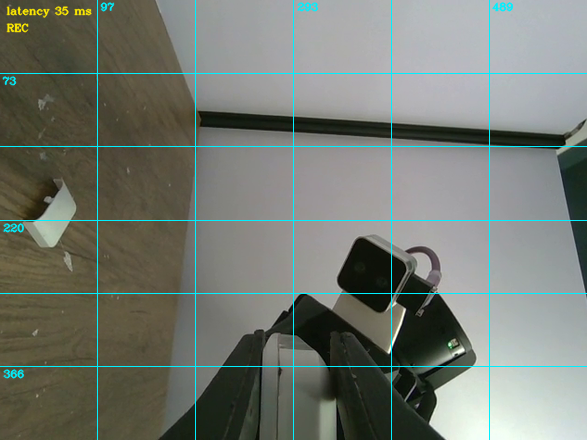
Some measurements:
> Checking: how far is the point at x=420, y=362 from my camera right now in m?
About 0.299 m from the camera.
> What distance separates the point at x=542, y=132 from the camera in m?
0.925 m from the camera.
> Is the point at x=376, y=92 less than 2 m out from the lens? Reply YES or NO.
YES
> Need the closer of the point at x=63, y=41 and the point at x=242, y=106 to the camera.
Pretty sure it's the point at x=63, y=41.
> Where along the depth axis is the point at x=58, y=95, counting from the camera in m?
Roughly 0.329 m from the viewpoint.
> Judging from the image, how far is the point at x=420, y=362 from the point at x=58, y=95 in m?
About 0.396 m, straight-line.
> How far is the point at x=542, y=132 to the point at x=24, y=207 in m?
Just about 1.090 m.
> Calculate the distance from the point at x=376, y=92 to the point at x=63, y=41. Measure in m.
Looks like 0.629 m.
